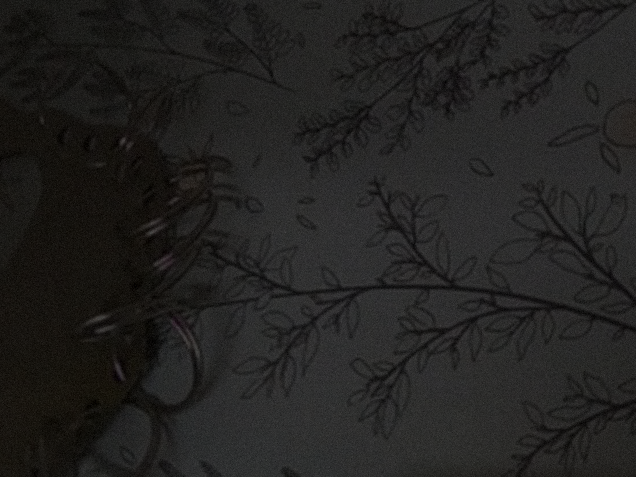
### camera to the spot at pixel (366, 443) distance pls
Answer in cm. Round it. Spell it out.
sixteen centimetres

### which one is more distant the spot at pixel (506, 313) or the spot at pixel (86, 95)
the spot at pixel (86, 95)

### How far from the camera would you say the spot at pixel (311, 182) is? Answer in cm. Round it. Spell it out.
eighteen centimetres

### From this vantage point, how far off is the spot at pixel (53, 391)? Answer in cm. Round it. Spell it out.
twenty centimetres

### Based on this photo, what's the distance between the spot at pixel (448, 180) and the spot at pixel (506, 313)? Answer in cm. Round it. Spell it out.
three centimetres

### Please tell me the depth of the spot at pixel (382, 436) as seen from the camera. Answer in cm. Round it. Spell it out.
sixteen centimetres

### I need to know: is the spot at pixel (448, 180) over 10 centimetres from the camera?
yep

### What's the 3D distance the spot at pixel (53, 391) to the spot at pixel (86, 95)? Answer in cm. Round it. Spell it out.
seven centimetres

